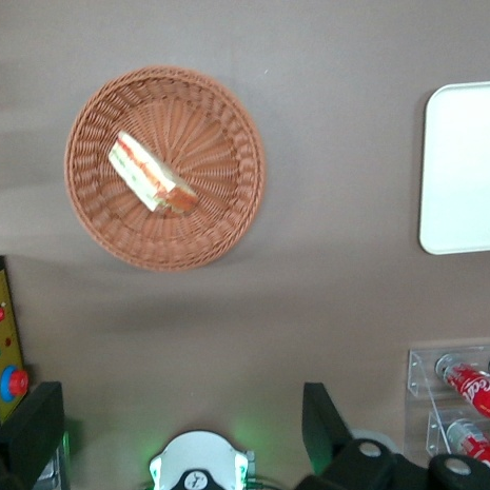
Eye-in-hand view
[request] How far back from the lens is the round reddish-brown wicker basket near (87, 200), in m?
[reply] It's 0.623 metres away.
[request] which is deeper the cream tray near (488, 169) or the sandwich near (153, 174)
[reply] It's the cream tray.
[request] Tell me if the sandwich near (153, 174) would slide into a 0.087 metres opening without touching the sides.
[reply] Yes
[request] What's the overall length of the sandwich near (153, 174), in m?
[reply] About 0.150 metres.
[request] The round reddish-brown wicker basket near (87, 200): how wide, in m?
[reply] Around 0.292 metres across.
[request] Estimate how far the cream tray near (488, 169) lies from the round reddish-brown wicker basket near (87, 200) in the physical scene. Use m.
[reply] Approximately 0.636 metres.
